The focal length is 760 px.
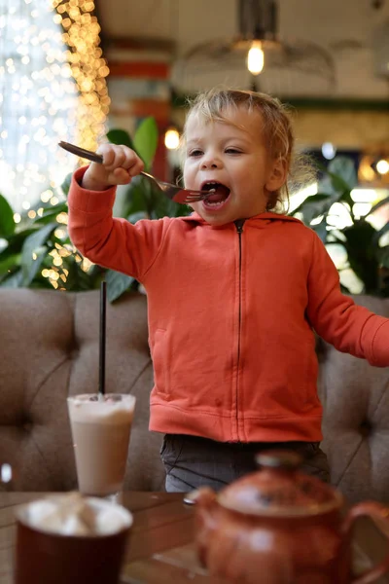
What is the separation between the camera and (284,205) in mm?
1872

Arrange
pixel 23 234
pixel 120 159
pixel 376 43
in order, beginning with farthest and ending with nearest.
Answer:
pixel 376 43, pixel 23 234, pixel 120 159

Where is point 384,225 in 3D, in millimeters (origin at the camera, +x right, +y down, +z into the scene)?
(544, -190, 2176)

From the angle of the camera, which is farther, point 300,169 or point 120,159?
point 300,169

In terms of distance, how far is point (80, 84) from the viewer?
598 centimetres

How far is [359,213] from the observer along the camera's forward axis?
227cm

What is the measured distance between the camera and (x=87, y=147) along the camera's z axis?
18.6ft

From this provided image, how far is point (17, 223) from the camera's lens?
238 centimetres

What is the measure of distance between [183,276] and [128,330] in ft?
1.65

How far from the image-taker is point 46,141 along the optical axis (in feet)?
13.9

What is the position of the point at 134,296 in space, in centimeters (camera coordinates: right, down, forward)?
(-16, 1, 207)

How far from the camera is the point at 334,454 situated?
196 centimetres

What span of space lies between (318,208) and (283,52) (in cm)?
332

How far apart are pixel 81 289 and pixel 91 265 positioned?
92 millimetres

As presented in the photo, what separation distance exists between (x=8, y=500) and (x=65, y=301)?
981mm

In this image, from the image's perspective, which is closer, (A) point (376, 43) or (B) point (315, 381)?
(B) point (315, 381)

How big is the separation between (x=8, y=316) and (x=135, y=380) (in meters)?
0.37

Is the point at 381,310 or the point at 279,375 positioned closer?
the point at 279,375

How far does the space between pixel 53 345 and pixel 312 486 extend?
137 centimetres

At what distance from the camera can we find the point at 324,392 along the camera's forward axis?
2.00 m

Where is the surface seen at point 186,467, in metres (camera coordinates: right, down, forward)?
(-0.02, 0.35, 1.53)

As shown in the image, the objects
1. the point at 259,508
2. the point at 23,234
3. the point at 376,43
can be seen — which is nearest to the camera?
the point at 259,508

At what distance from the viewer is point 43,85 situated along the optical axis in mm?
4195
